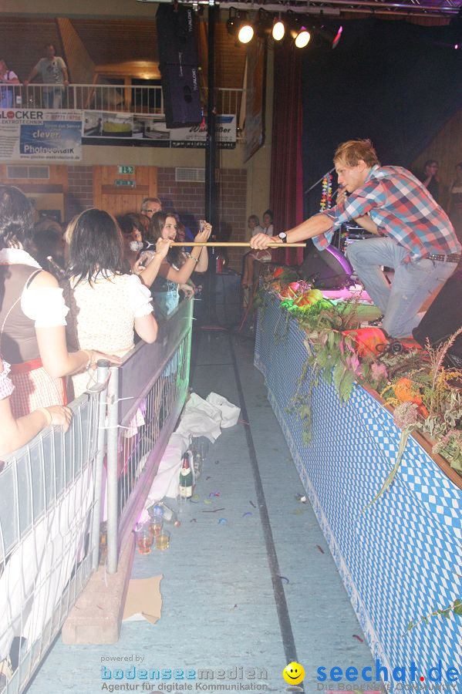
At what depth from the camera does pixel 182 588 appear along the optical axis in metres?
2.45

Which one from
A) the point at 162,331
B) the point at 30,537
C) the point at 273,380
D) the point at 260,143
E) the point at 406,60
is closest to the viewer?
the point at 30,537

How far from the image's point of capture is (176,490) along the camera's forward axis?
3309 mm

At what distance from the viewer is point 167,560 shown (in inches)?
105

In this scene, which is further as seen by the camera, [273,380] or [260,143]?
[260,143]

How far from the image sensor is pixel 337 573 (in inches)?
102

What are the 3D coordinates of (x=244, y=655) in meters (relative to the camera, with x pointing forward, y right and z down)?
(2.04, 0.05, 1.23)

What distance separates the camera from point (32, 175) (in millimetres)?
12180

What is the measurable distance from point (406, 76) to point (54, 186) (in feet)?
28.7

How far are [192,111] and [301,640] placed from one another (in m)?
7.11

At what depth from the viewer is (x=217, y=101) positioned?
40.8 feet

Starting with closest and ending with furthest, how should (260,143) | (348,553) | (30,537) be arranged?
1. (30,537)
2. (348,553)
3. (260,143)

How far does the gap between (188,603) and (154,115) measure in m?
11.1

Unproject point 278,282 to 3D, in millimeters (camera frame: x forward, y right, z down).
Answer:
(5648, 526, -709)

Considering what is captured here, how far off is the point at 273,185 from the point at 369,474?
998cm

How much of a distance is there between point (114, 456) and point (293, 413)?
2.03 m

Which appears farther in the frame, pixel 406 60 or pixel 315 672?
pixel 406 60

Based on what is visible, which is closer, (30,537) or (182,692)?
(30,537)

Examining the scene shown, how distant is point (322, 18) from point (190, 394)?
5453 millimetres

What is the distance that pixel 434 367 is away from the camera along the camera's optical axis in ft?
6.77

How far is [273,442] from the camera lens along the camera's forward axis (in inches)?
167

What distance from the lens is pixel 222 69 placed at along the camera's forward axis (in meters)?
12.7

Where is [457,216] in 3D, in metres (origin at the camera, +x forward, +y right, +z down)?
(6.68, 2.95, -1.70)
